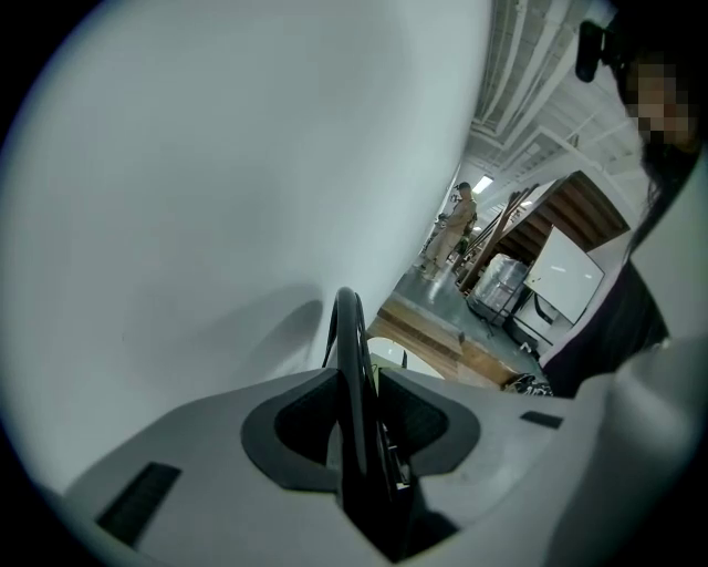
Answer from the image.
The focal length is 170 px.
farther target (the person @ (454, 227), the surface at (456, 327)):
the person @ (454, 227)
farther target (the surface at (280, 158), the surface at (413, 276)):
the surface at (413, 276)
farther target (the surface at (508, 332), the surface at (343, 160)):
the surface at (508, 332)
